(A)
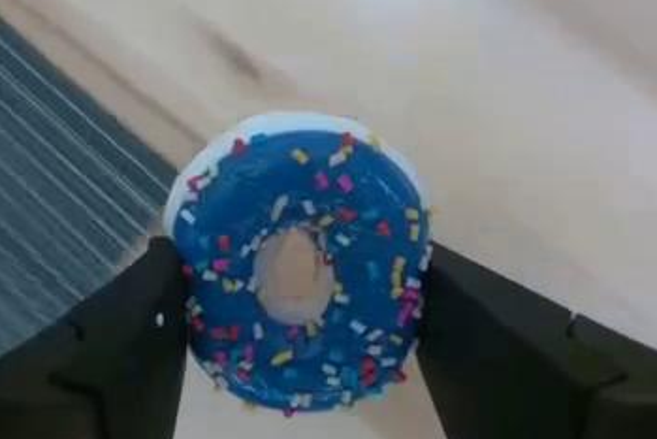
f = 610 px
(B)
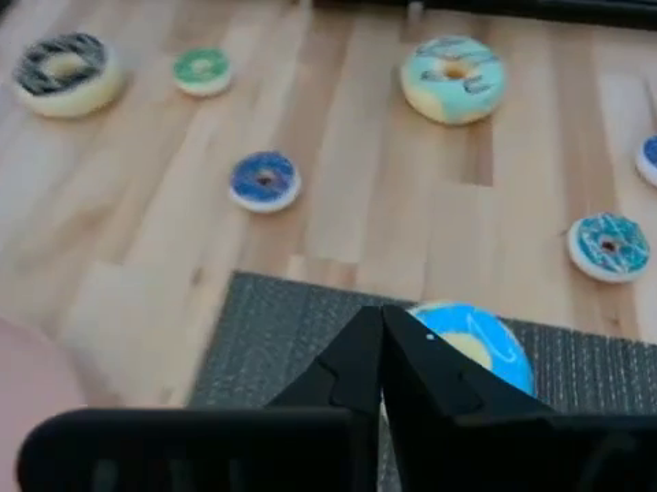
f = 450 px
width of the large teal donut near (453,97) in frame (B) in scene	0.080 m
